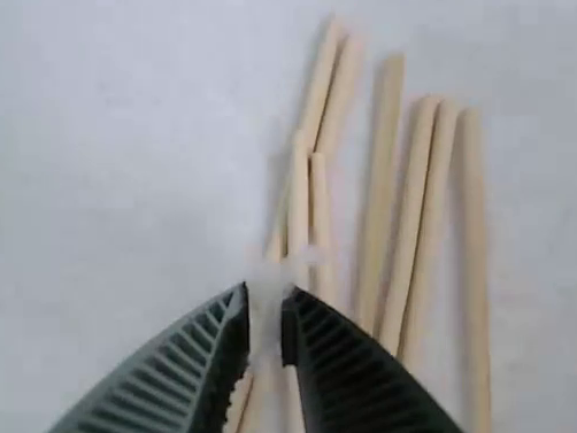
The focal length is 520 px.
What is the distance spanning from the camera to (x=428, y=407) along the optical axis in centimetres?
8.9

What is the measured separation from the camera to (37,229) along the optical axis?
6.25 inches

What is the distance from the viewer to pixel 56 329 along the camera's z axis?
0.160m

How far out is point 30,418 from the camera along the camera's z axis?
0.534ft

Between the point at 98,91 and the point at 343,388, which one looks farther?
the point at 98,91

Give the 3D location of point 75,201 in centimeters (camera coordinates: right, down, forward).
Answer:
(-6.5, -0.5, 15.8)

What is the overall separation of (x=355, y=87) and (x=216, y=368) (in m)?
0.090

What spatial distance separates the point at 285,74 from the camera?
15.2 cm

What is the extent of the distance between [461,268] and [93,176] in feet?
0.370

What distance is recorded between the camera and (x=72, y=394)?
0.161 metres

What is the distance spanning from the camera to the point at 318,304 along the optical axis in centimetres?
12.2

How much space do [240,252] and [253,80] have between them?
5.1 cm

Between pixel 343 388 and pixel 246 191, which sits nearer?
pixel 343 388

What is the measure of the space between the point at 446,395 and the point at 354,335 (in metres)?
0.063

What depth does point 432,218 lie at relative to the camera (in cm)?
15.1

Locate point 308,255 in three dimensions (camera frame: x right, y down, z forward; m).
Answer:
(0.006, 0.012, 0.154)

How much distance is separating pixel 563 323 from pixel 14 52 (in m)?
0.182

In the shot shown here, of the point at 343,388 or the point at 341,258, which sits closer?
the point at 343,388

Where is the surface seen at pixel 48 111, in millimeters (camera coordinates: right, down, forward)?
(-73, -32, 157)

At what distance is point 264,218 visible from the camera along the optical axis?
0.155 metres
